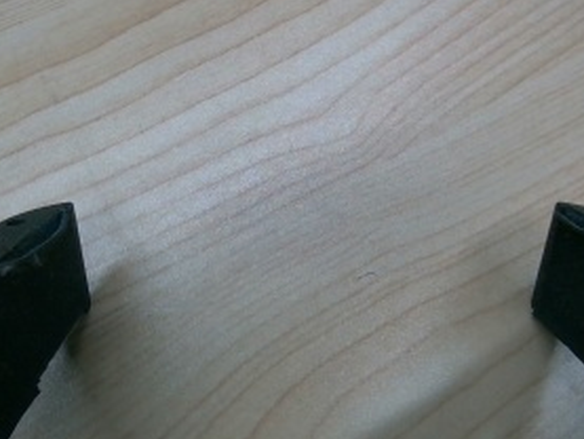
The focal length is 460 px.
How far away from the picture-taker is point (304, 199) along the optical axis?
105 mm

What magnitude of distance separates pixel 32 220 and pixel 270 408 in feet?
0.179

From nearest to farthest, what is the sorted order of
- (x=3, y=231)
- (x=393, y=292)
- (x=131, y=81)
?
(x=3, y=231), (x=393, y=292), (x=131, y=81)

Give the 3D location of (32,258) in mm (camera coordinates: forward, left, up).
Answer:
(67, 39, -6)

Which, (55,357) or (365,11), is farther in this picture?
(365,11)

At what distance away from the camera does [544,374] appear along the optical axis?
0.091 meters

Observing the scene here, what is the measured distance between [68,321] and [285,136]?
6.4 cm

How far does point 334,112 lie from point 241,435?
77 mm

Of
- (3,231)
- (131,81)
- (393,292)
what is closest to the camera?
(3,231)

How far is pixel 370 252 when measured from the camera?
3.96 inches

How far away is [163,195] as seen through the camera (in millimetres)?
105

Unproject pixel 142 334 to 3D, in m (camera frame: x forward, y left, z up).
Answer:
(0.092, 0.031, -0.023)

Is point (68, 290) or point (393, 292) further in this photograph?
point (393, 292)

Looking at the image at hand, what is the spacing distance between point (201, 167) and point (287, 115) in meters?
0.025

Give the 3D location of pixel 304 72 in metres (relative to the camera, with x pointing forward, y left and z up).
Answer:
(0.120, -0.003, 0.038)

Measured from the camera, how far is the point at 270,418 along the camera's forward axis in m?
0.086

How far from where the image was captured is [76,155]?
108 millimetres

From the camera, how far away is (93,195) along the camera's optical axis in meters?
0.104

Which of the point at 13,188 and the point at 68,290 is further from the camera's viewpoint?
the point at 13,188

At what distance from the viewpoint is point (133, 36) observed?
0.124 meters

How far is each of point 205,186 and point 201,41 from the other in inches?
1.74

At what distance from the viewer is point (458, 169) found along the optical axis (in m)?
0.110

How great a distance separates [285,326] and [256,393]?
14 mm
